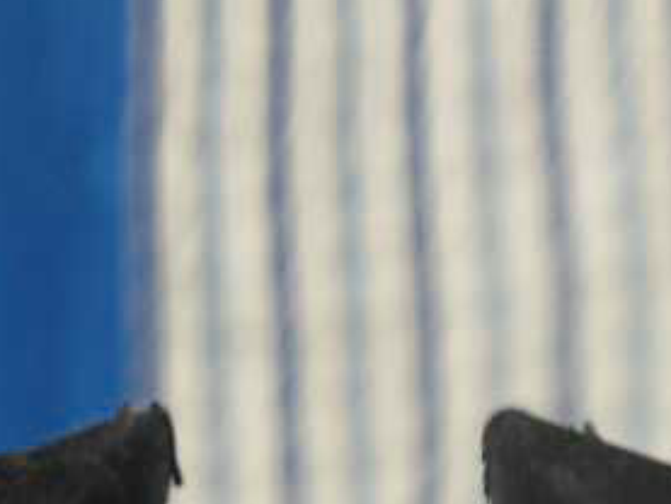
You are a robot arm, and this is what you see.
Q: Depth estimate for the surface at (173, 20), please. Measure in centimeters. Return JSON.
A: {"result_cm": 31}
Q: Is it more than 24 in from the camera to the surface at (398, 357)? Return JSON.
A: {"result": false}
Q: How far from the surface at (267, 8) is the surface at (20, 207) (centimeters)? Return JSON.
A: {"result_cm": 6}
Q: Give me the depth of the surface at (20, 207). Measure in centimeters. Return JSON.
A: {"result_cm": 30}
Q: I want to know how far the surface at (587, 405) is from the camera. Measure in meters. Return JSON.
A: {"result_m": 0.29}
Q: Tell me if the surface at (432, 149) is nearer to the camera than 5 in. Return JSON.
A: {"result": false}
